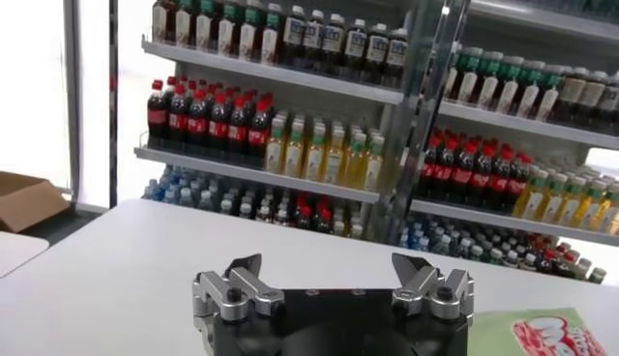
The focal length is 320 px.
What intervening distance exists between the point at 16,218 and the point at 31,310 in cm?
172.3

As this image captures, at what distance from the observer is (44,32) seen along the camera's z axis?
165.8cm

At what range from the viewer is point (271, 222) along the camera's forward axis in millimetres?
1205

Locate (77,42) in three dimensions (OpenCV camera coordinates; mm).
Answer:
(-1237, -730, 1655)

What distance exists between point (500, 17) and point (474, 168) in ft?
1.74

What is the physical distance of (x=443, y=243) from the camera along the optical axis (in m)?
1.22

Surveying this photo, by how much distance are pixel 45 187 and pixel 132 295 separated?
1.86 m

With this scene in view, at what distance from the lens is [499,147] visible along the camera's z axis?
141.6cm

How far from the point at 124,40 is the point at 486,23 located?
5.523ft

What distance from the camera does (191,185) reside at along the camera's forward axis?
128.8 centimetres

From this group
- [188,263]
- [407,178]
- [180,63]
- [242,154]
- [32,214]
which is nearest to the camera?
[188,263]

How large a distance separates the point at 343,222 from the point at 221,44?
0.80m

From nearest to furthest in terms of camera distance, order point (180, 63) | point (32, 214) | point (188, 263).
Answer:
point (188, 263), point (180, 63), point (32, 214)

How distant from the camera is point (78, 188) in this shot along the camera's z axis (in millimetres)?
1904

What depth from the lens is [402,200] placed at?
3.480 feet

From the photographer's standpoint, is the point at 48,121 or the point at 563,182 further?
the point at 48,121

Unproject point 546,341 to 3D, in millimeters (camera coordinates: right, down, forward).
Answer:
(307, 210, 411)

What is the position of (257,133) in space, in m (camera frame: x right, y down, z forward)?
(-0.193, -0.166, 1.124)

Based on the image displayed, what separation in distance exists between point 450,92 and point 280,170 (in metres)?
0.67

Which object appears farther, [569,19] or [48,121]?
[48,121]

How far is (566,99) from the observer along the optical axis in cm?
112.1

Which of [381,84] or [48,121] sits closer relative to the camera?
[381,84]

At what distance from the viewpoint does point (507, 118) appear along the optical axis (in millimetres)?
1097
